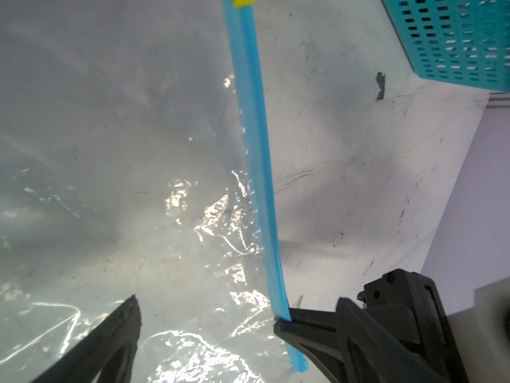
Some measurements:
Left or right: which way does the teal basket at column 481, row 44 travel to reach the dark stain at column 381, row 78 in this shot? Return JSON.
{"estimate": "left"}
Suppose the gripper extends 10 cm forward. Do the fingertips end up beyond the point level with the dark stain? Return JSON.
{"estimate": false}
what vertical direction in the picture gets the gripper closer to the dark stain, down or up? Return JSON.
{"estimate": "up"}
